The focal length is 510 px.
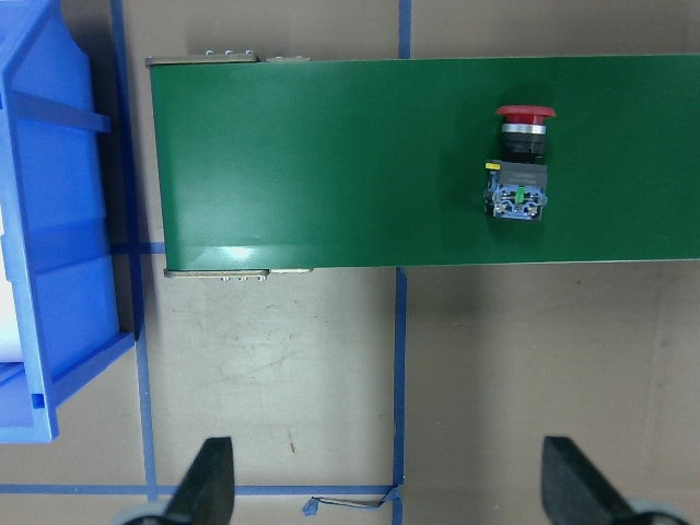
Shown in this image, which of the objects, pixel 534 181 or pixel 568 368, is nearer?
pixel 534 181

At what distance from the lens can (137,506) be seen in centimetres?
49.7

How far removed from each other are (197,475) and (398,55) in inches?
15.27

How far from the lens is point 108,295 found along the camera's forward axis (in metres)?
0.445

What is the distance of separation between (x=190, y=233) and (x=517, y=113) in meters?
0.255

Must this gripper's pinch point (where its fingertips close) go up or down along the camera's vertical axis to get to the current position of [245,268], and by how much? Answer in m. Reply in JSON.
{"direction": "up", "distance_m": 0.054}

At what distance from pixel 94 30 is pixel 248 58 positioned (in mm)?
164

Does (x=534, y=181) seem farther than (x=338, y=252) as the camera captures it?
No

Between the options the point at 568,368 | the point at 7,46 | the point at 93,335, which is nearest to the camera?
the point at 7,46

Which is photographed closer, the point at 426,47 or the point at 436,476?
the point at 426,47

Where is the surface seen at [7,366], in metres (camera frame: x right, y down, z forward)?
(-0.299, 0.089, 0.438)

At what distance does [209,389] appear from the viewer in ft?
1.566

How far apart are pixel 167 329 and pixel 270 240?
158 millimetres

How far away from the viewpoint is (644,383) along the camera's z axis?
47.6cm

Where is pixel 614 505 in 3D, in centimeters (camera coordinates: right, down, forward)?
(5.7, 5.3, 11.0)

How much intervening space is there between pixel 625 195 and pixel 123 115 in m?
0.411

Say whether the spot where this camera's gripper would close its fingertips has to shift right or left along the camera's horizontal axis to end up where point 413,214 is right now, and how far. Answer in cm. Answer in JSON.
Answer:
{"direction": "right", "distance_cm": 3.3}

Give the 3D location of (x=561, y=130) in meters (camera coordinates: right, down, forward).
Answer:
(0.152, -0.098, 0.370)

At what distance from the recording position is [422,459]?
48.8 centimetres

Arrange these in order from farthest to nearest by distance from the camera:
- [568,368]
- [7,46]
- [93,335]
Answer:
1. [568,368]
2. [93,335]
3. [7,46]

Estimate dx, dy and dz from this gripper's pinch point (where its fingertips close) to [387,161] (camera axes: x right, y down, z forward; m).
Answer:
(0.013, -0.134, 0.214)

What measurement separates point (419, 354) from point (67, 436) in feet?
1.134

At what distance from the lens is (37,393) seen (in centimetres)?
32.8

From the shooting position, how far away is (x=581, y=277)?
459mm

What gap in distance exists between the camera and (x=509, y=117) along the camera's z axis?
1.196 ft

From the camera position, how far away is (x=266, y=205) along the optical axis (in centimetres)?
38.0

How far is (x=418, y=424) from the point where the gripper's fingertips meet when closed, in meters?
0.340
